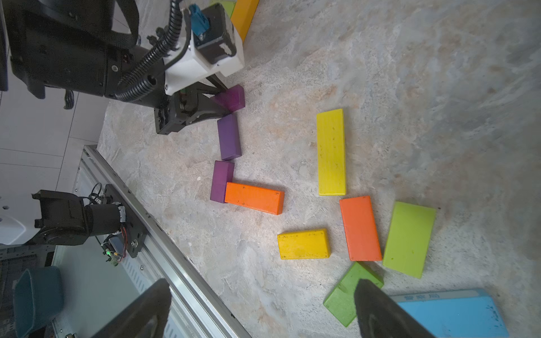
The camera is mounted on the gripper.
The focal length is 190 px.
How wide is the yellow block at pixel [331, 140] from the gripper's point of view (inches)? 1 inch
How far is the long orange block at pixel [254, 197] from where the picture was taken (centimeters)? 26 centimeters
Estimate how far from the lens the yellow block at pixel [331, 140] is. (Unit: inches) 9 inches
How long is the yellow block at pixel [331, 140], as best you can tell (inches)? 4 inches
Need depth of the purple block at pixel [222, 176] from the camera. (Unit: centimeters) 29 centimeters
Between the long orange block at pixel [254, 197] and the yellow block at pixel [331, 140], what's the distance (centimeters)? 12 centimeters
